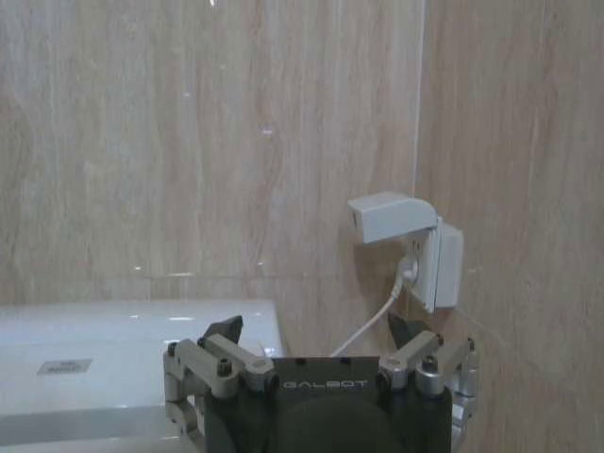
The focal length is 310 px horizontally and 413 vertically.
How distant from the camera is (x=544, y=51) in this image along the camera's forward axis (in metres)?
0.335

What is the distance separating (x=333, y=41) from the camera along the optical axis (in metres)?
0.502

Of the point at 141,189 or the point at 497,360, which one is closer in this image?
the point at 497,360

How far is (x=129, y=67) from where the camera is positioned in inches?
18.56

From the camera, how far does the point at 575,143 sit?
0.300 metres

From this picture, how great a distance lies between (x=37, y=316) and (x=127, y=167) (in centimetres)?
20.1

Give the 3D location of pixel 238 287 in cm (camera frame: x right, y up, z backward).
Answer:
(-11.9, -7.4, -53.7)

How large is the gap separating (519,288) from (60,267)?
676 mm

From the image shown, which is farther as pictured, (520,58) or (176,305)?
(176,305)

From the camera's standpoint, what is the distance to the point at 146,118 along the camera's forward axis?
0.485 metres

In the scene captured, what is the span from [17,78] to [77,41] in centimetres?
10.0

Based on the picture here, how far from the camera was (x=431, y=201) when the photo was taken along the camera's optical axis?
0.524 m

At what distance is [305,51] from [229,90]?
13.0cm

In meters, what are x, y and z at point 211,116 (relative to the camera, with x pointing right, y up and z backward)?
(-0.151, 0.137, -0.490)

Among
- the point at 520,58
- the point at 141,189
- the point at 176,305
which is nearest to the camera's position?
the point at 520,58

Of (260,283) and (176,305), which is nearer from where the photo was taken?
(176,305)

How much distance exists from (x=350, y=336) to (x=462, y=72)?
37.2 cm

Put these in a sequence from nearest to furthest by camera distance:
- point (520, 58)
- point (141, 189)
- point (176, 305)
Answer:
point (520, 58) < point (176, 305) < point (141, 189)

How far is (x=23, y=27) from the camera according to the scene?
0.454m

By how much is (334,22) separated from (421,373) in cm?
48.1

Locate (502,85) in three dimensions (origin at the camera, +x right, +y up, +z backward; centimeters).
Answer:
(25.2, 14.0, -39.2)

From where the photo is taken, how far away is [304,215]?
0.520m

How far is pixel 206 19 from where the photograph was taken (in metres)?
0.478
